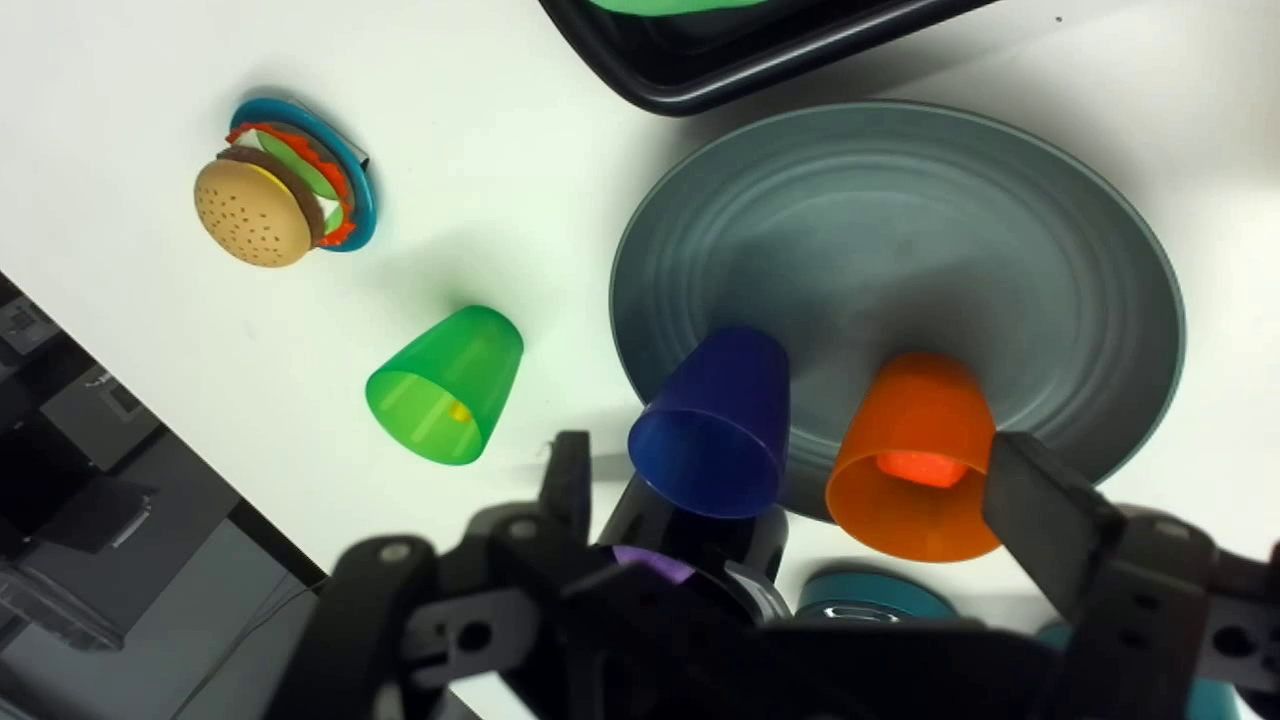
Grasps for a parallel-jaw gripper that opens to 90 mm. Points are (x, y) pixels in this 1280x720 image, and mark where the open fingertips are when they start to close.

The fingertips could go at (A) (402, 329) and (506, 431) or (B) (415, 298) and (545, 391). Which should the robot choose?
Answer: A

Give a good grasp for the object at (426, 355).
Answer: [[387, 342], [507, 429]]

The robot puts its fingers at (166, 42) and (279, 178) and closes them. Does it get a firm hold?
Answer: No

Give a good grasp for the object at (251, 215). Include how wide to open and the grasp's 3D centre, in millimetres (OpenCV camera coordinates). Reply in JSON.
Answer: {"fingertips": [[218, 132], [330, 255]], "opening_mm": 84, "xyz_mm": [-206, -93, 414]}

